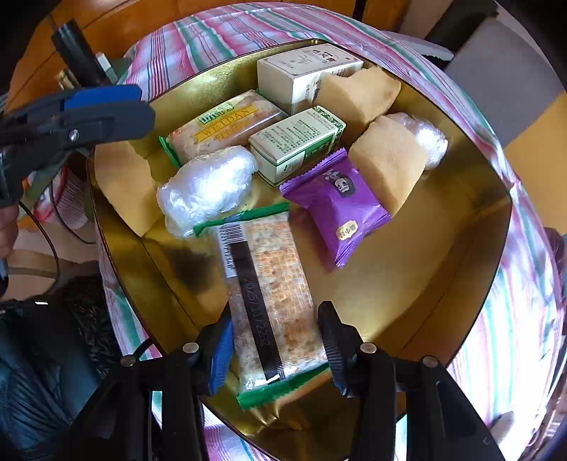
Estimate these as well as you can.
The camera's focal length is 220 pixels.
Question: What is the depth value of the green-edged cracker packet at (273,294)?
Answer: 10.9cm.

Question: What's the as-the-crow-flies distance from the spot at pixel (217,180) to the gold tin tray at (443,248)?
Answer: 18.9cm.

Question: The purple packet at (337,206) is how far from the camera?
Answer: 12.8cm.

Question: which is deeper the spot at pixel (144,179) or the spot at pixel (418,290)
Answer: The spot at pixel (418,290).

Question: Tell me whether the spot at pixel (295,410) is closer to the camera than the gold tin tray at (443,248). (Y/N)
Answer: Y.

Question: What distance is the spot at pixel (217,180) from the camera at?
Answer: 12.2cm.

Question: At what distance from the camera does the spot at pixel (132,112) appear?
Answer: 6.7cm.

